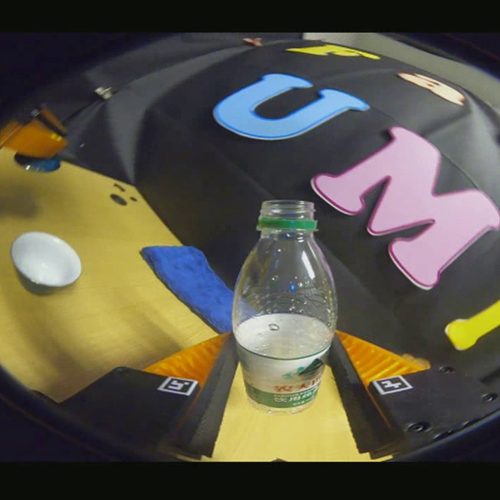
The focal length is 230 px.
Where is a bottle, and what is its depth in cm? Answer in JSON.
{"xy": [286, 299], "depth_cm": 11.4}
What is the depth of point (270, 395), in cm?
12.7
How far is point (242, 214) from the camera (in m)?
0.558
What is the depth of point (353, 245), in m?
0.501
